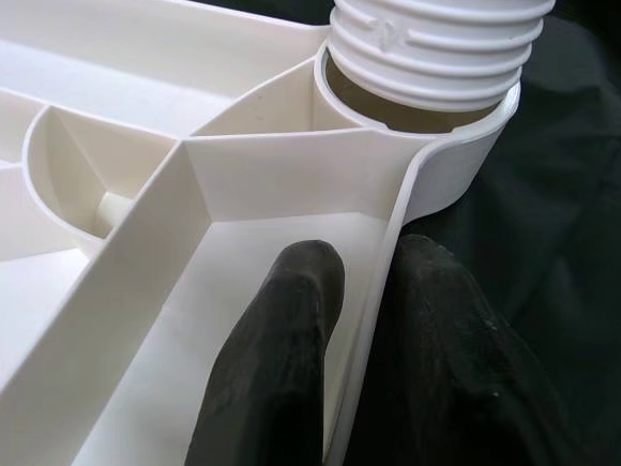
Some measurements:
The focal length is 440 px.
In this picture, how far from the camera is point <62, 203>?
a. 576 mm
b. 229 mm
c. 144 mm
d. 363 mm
c. 144 mm
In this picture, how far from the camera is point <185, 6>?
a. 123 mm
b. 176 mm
b. 176 mm
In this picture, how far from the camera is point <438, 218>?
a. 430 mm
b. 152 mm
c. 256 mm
b. 152 mm
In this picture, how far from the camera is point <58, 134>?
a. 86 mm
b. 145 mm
b. 145 mm
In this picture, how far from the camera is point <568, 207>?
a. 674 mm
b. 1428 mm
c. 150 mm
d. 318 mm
c. 150 mm
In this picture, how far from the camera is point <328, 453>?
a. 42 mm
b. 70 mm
b. 70 mm
